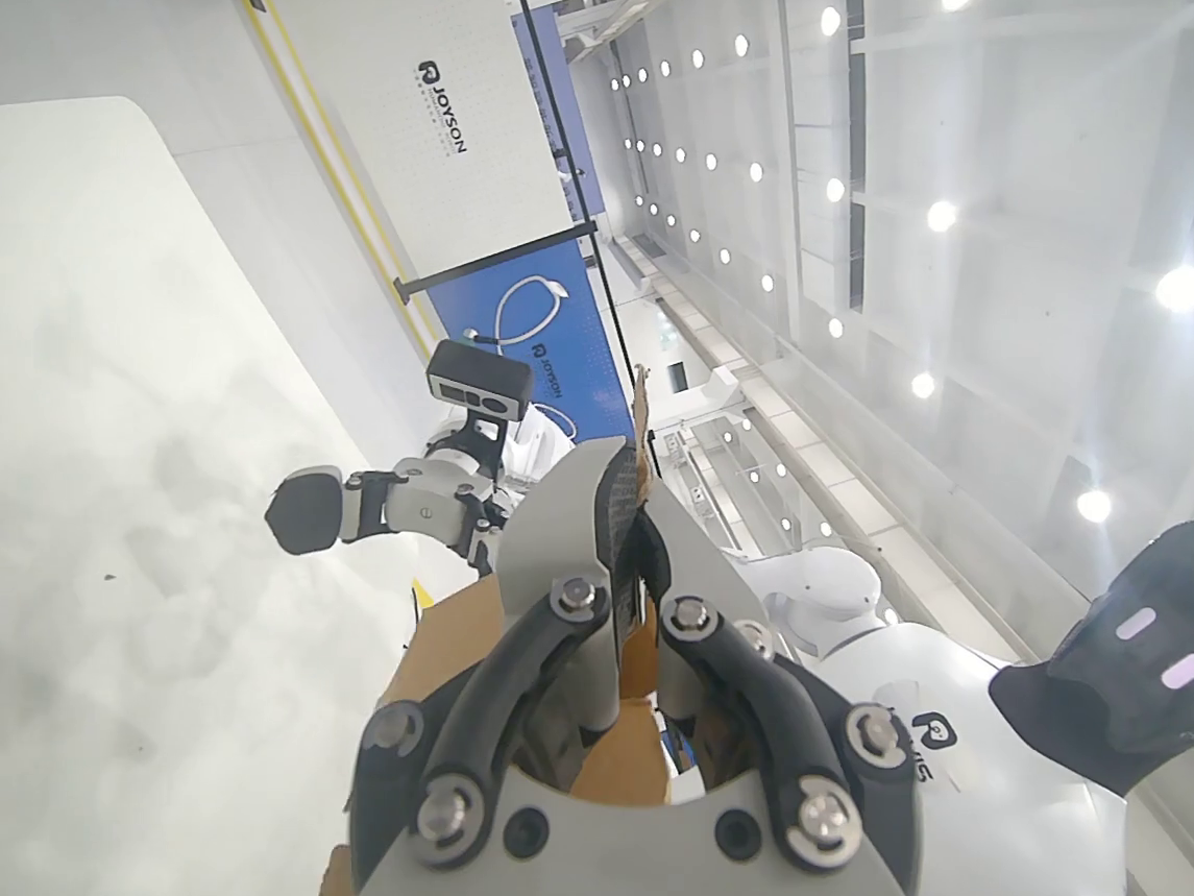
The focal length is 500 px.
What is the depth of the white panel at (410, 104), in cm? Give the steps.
Real size: about 94.0 cm
Edge pixels: (342, 128), (524, 66)
Apparent size = sqrt((524 - 342)^2 + (128 - 66)^2) = 192 px
Depth = focal length * real size / apparent size = 500 * 94.0 / 192 = 244.8 cm
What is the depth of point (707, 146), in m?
6.224
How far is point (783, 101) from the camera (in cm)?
481.6
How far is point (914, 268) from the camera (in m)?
4.295
